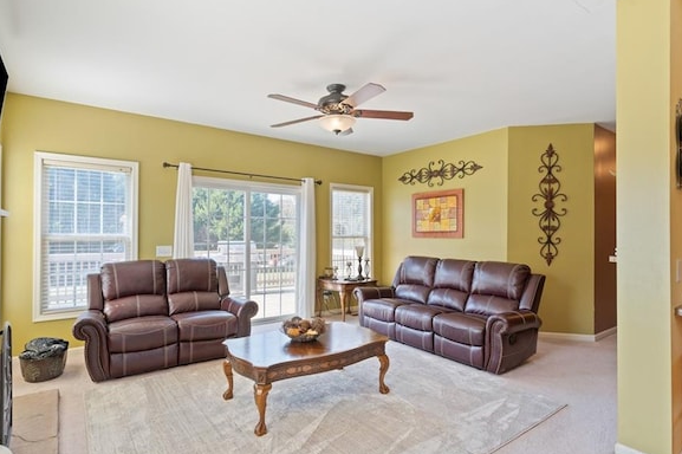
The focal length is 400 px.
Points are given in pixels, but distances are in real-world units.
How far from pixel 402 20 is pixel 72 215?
398 cm

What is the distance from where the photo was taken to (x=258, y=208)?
18.8 ft

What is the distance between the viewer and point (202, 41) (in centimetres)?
287

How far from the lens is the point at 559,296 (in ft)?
16.8

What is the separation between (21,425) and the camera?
2686 mm

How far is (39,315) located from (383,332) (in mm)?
3803

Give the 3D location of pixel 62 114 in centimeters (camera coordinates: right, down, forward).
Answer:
(-303, -123, 418)

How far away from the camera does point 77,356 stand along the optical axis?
4.13 m

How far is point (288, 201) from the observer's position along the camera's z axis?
6.06 meters

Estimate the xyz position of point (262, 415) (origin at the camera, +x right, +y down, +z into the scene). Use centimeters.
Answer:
(-52, 125, 263)

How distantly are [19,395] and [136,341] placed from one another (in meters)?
0.91

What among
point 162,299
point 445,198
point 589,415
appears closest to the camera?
point 589,415

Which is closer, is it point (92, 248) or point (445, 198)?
point (92, 248)

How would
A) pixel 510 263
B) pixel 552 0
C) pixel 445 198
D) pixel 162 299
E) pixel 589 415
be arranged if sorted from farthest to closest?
pixel 445 198 > pixel 510 263 > pixel 162 299 > pixel 589 415 > pixel 552 0

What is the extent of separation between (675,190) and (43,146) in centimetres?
540

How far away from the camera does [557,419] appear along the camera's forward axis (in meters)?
2.91

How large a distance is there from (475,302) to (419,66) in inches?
105

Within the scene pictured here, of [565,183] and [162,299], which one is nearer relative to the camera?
[162,299]

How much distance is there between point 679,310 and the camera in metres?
2.26

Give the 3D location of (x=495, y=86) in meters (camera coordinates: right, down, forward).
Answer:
(1.48, -1.34, 3.79)

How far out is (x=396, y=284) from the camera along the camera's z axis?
5.62 m

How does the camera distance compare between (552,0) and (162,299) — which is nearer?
(552,0)

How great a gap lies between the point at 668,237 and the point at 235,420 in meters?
2.93
